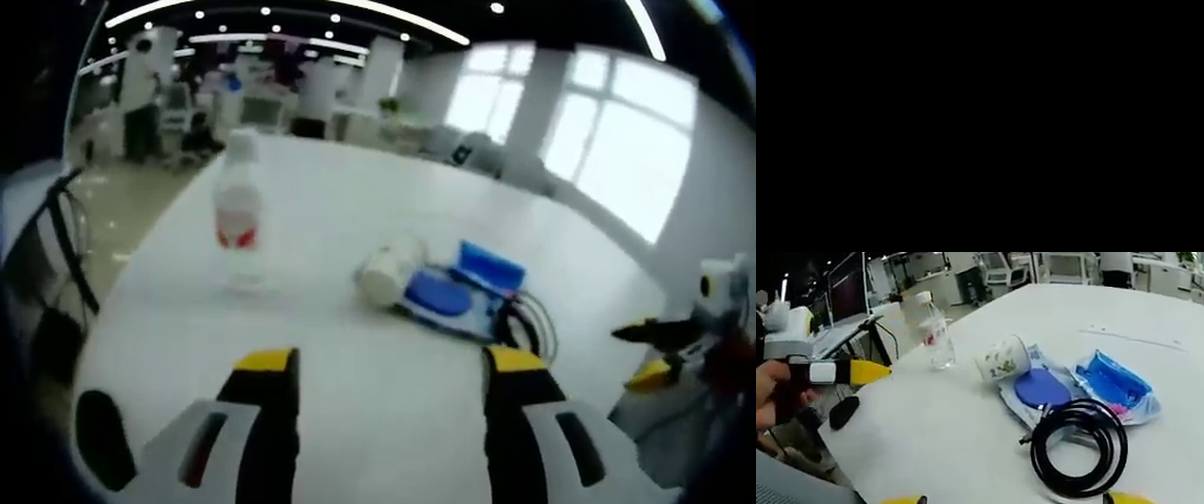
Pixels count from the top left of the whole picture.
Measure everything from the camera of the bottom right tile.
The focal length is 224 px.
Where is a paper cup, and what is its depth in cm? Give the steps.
Pixel: (1002, 359)
Edges: (980, 372), (1026, 350)
Size in the image = sqrt((1026 - 980)**2 + (372 - 350)**2) = 51 px
Actual size ~ 8.4 cm
Depth = focal length * actual size / size in the image = 224 * 8.4 / 51 = 36.9 cm
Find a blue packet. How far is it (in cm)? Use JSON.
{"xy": [1115, 384], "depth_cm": 31.2}
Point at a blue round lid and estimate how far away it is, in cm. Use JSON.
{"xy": [1044, 386], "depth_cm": 35.7}
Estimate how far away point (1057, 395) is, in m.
0.34
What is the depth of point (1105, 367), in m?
0.33
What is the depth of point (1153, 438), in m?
0.25
